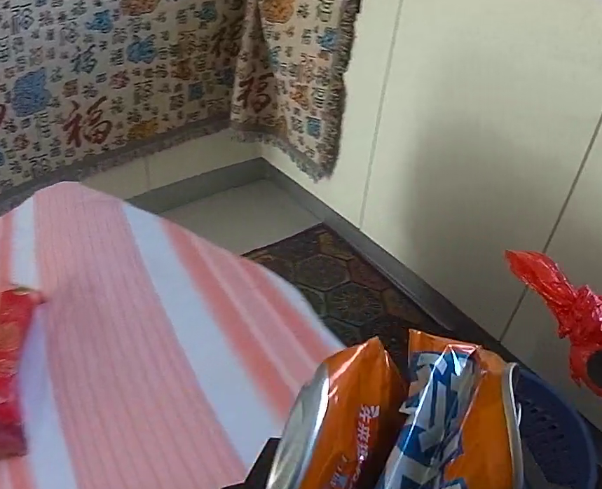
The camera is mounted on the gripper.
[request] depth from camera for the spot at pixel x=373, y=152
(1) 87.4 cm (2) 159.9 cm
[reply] 1
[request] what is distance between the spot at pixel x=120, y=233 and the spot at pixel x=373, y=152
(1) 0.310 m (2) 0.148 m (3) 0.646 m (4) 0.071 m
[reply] 3
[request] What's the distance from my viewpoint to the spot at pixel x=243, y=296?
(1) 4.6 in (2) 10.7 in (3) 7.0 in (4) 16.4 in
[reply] 2
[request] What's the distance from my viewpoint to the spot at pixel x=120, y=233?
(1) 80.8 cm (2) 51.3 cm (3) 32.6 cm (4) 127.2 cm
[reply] 3
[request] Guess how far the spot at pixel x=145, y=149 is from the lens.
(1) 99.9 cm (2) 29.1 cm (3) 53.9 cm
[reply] 1
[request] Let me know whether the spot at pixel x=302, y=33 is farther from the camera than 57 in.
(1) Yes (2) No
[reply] 2
